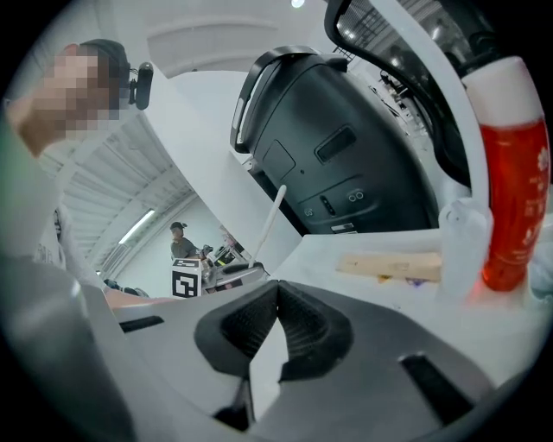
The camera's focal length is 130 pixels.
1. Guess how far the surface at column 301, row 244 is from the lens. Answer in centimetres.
roughly 46.9 centimeters
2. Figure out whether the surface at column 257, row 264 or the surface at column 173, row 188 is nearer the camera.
the surface at column 257, row 264
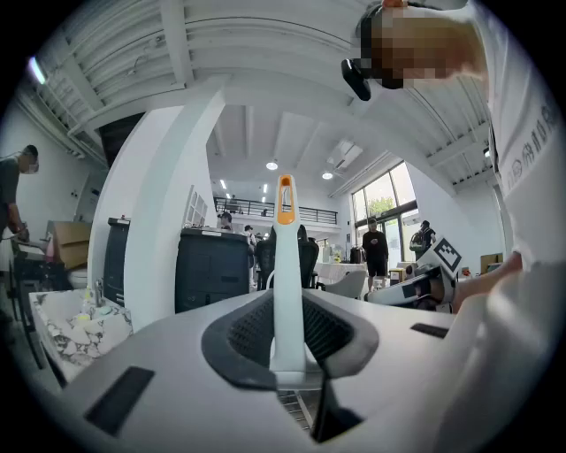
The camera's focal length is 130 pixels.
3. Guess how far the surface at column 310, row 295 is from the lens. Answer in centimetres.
roughly 9.3 centimeters
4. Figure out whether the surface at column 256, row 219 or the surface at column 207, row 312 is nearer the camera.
the surface at column 207, row 312
